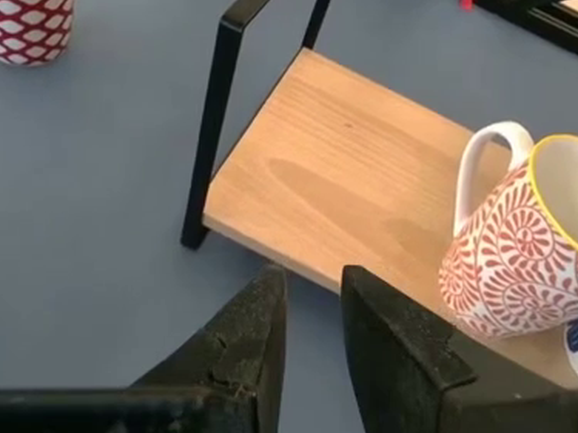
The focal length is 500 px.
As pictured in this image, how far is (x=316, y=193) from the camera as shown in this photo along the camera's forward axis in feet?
1.100

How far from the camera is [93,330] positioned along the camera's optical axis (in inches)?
11.35

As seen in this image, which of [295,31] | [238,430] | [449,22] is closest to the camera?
[238,430]

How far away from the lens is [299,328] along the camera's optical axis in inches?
12.80

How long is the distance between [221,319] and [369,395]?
29 mm

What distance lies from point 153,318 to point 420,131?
24.6cm

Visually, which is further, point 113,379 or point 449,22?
point 449,22

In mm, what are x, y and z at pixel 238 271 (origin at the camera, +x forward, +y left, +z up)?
(335, 34, -37)

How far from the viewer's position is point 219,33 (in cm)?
19.9

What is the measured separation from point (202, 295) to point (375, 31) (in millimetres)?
367

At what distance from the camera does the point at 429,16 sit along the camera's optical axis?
59.1 cm

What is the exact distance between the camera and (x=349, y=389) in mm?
314

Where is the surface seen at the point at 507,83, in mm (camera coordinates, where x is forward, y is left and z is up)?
(557, -242, 147)

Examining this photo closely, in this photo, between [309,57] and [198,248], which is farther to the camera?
[309,57]

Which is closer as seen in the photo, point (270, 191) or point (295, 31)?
point (270, 191)

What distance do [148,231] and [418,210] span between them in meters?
0.186

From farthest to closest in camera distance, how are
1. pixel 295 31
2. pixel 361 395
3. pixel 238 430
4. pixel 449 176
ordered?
1. pixel 295 31
2. pixel 449 176
3. pixel 361 395
4. pixel 238 430

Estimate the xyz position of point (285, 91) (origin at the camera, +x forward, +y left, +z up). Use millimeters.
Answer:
(380, 3, 96)

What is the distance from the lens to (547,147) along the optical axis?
262 mm

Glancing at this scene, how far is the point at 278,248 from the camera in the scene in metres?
0.304

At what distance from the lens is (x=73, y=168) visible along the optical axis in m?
0.342

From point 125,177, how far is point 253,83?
0.503 ft

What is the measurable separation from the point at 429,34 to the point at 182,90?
12.30 inches
